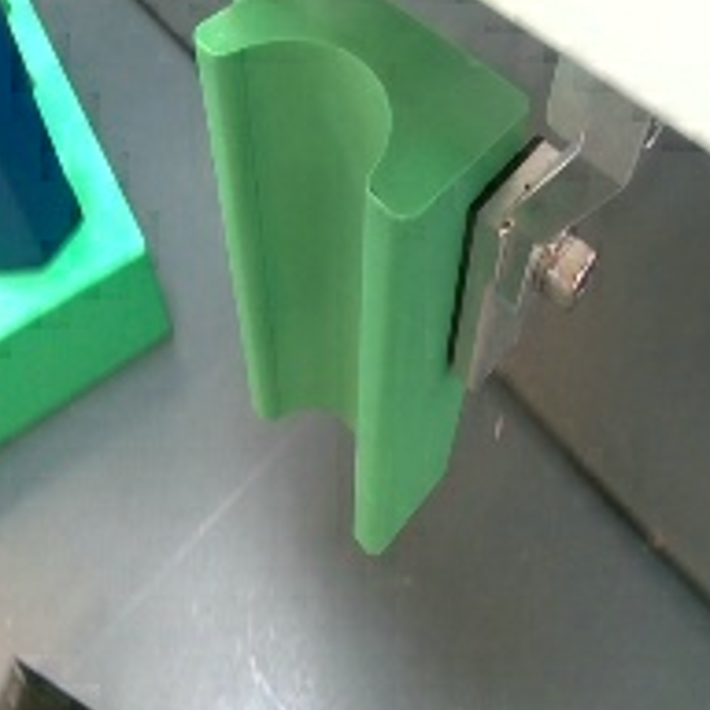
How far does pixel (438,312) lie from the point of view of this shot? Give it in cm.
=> 12.0 centimeters
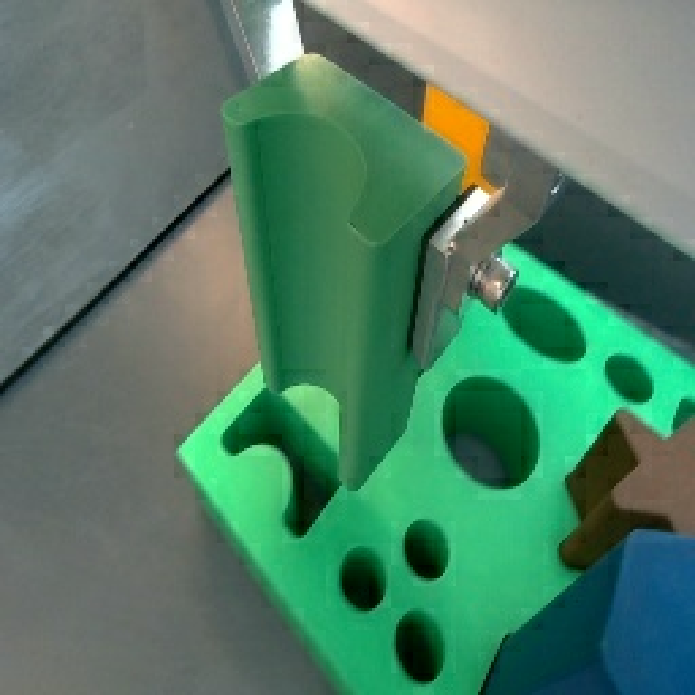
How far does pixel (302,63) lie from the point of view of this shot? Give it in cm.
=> 13.2 centimeters
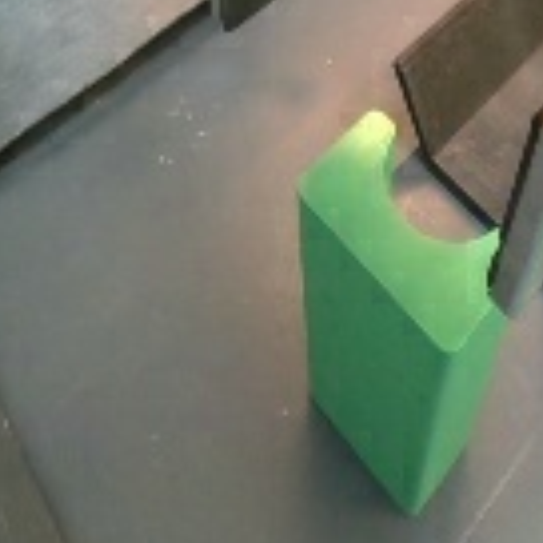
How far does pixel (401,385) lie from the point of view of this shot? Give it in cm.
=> 18.6 centimeters
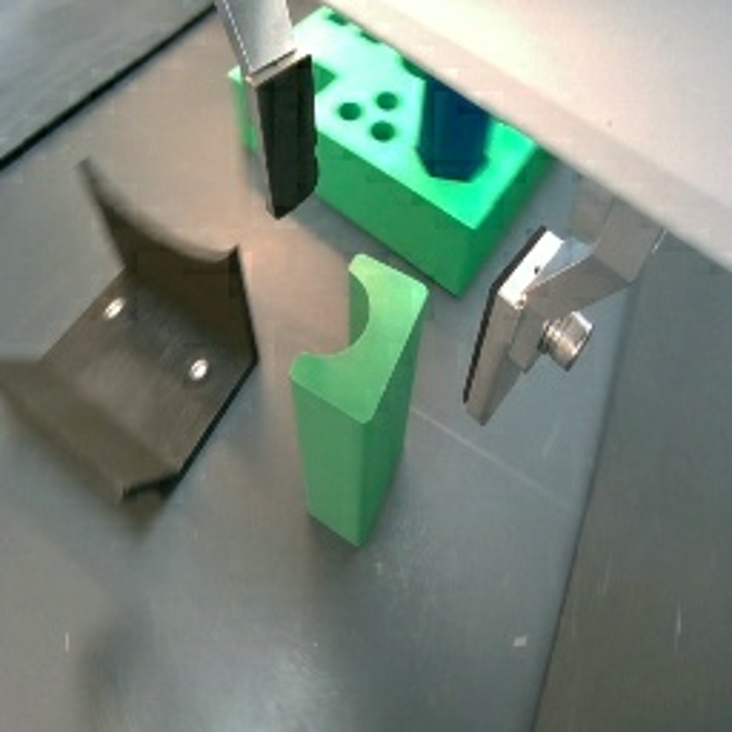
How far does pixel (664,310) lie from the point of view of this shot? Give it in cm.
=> 29.2 centimeters
